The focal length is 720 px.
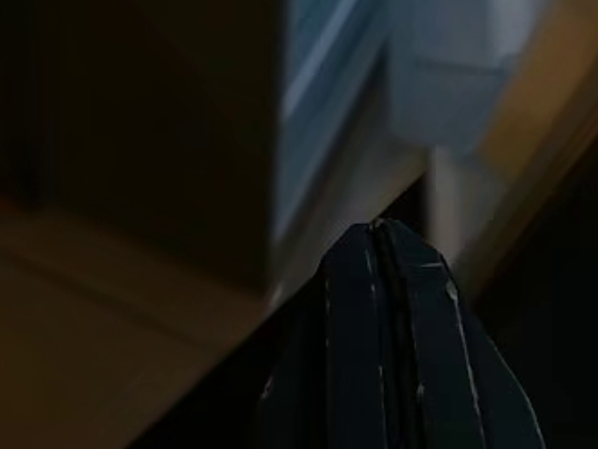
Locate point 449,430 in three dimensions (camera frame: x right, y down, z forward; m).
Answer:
(0.014, 0.019, 0.069)

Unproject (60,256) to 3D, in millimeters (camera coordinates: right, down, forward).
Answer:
(-277, 37, 858)

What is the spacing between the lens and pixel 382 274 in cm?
8.6

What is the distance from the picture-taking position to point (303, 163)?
77.0cm

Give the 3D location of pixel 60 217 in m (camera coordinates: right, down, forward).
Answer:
(-0.282, -0.009, 0.871)

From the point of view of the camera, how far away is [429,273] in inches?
3.36

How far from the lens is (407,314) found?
79 millimetres

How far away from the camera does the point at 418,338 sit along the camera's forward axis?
76mm

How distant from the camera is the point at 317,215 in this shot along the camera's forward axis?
2.883 feet

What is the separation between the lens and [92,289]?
0.85 m

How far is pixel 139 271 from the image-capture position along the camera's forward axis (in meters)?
0.85

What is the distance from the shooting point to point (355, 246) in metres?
0.09
